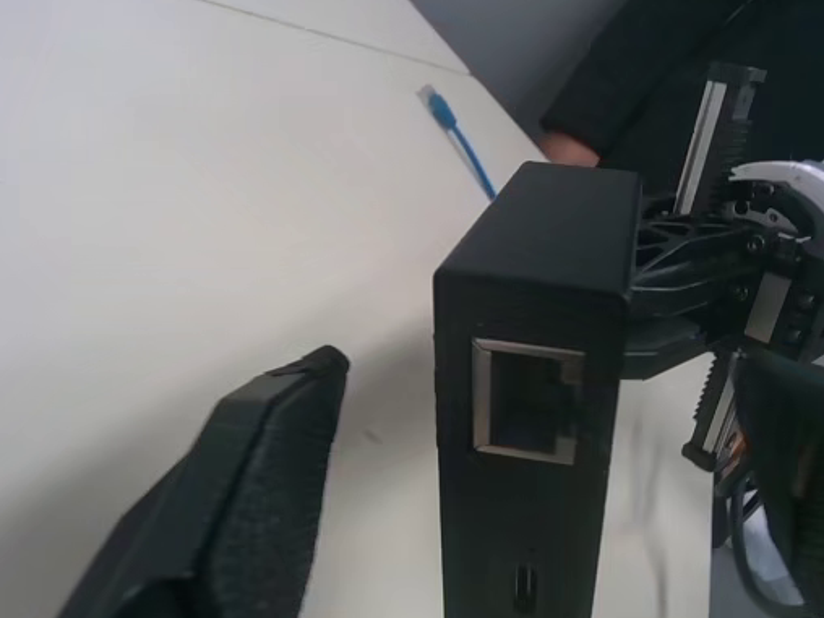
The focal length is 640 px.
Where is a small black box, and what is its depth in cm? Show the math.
Position in the image: (531, 291)
Endpoints: (437, 405), (613, 424)
Apparent size = √((613 - 437)² + (424 - 405)²) = 177 px
Actual size ≈ 2.4 cm
Depth = focal length × actual size / apparent size = 640 × 2.4 / 177 = 8.7 cm
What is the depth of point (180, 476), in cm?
6.6
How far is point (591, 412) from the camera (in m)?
0.085
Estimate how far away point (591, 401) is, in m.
0.085
